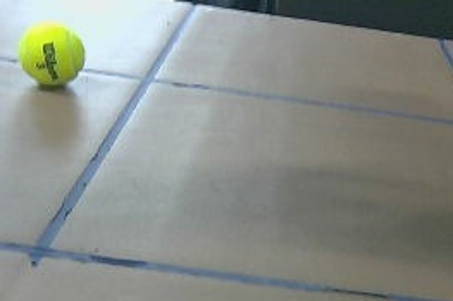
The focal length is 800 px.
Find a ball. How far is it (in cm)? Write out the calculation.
Location: (50, 50)
Endpoints: (19, 55), (83, 55)
Apparent size = 83 − 19 = 64 px
Real size ≈ 6.4 cm
Depth = focal length × real size ÷ apparent size = 800 × 6.4 ÷ 64 = 80.0 cm
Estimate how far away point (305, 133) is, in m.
0.842
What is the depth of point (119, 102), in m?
0.848
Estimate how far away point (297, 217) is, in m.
0.663
